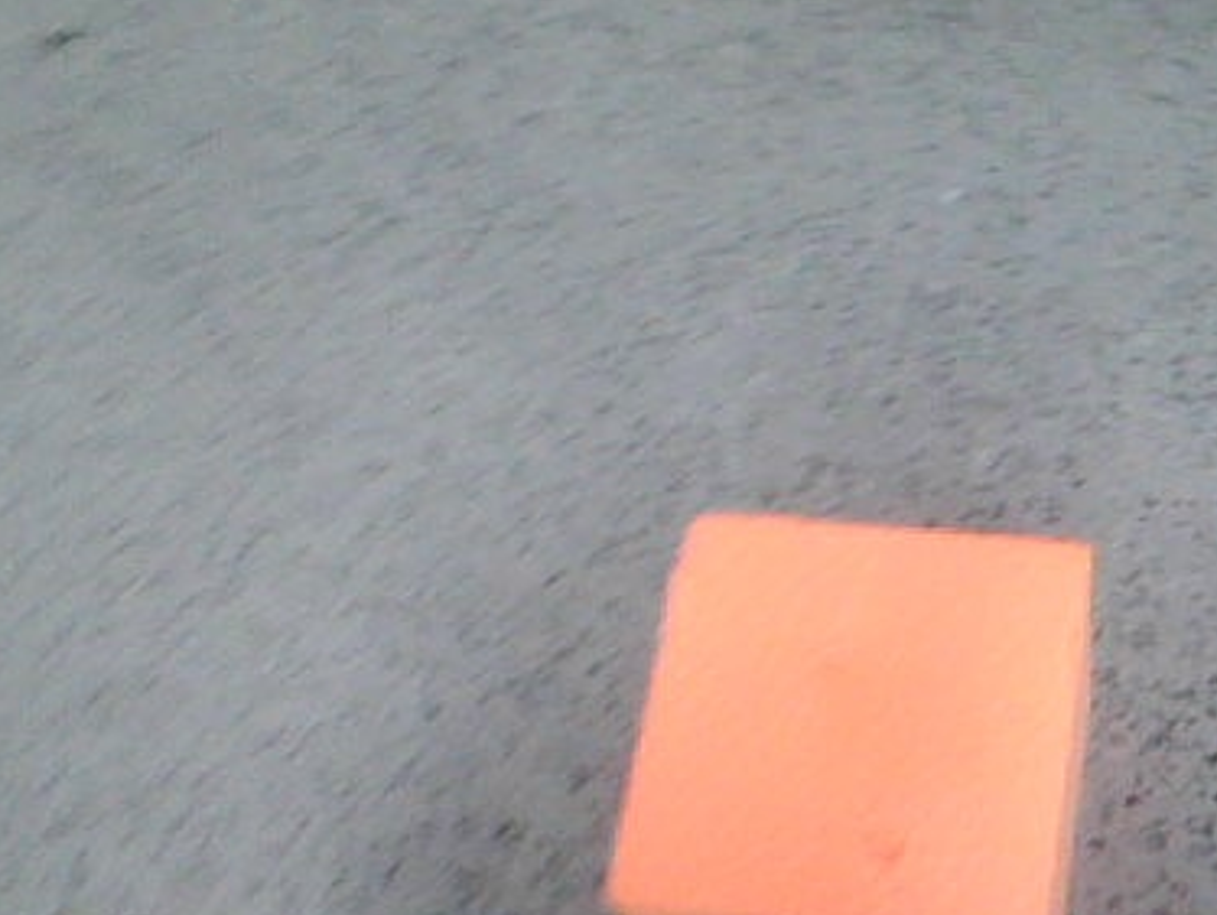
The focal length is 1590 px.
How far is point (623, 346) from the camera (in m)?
0.330
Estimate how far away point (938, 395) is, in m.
0.310
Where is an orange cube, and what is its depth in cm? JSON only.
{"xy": [854, 792], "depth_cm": 21.3}
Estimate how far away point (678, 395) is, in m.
0.322
